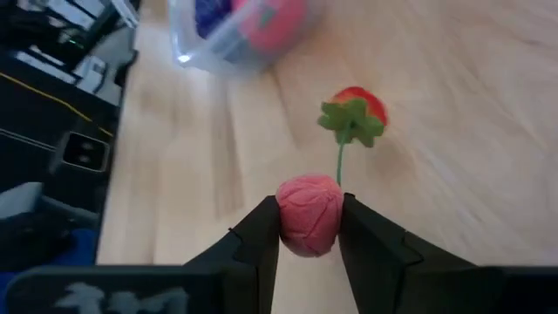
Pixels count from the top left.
### My fingers vs the thin green stem near (339,161): how far apart, left to right?
Right: 2 centimetres.

### What's the along-axis gap between the gripper tips and the thin green stem near (339,161)?
Approx. 4 centimetres.

